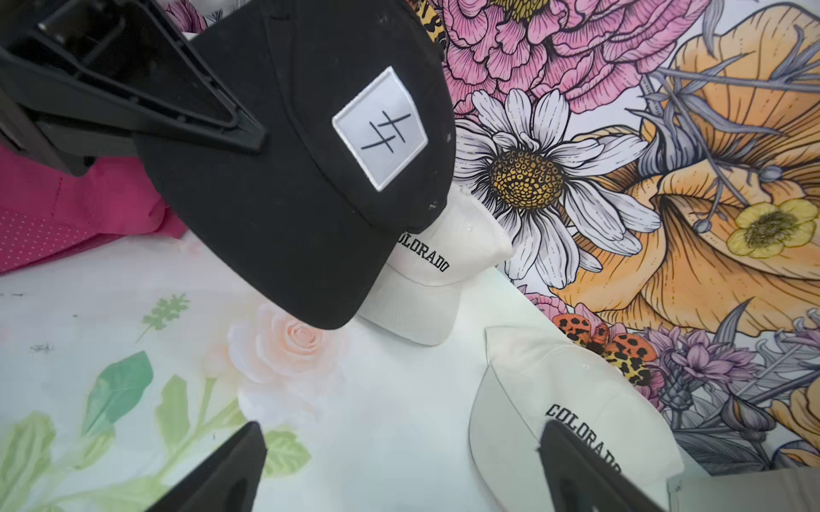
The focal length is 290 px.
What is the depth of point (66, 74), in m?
0.098
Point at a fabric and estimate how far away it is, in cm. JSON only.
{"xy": [548, 379], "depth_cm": 31.9}
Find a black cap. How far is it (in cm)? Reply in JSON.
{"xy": [303, 212], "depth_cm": 15.4}
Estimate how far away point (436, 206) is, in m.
0.231
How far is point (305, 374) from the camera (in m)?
0.256
